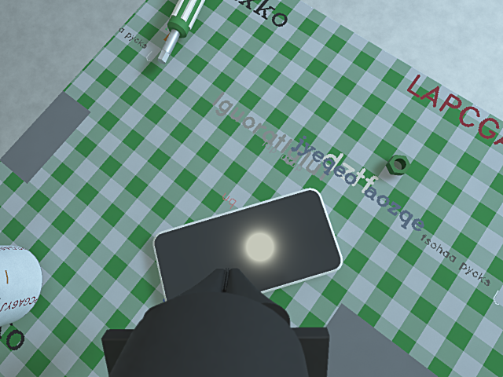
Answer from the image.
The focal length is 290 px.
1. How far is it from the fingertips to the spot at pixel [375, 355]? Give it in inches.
~6.0 in
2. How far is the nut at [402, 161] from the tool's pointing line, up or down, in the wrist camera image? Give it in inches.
2.0 in up
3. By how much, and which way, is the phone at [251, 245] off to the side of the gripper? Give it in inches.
0.5 in to the right
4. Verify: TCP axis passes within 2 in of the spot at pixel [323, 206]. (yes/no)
no
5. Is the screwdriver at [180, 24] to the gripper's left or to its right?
left
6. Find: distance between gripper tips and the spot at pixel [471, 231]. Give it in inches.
~8.5 in
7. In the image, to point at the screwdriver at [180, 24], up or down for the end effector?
up
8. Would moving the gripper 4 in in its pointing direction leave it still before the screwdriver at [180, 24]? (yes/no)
yes
